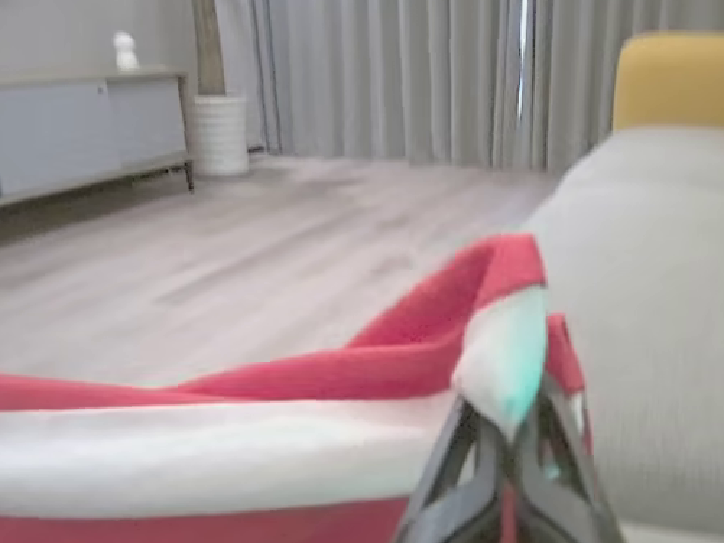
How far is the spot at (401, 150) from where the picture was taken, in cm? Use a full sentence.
Seen from the camera, the spot at (401, 150) lies at a depth of 395.6 centimetres.

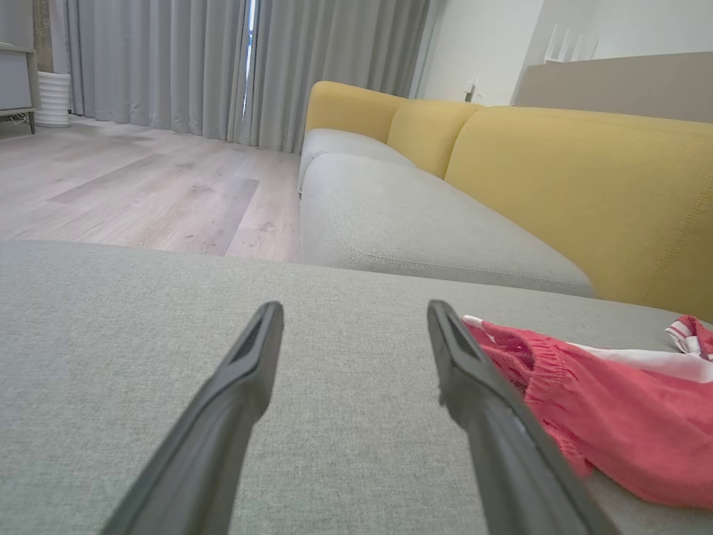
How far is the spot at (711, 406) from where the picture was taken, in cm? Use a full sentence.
Seen from the camera, the spot at (711, 406) lies at a depth of 25.1 centimetres.

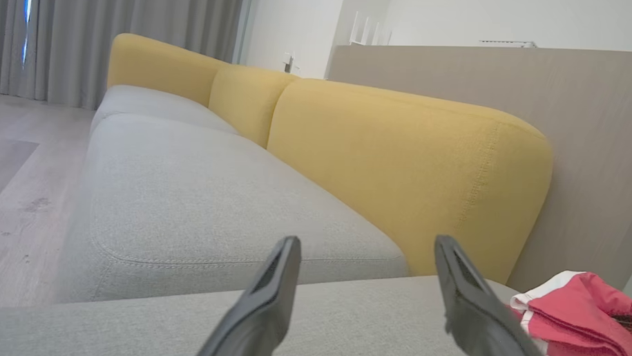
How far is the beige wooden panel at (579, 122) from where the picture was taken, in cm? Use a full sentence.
Seen from the camera, the beige wooden panel at (579, 122) lies at a depth of 74.6 centimetres.

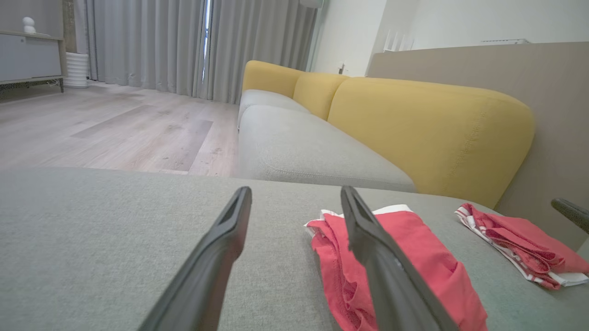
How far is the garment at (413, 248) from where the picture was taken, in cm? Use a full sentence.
Seen from the camera, the garment at (413, 248) lies at a depth of 24.1 centimetres.

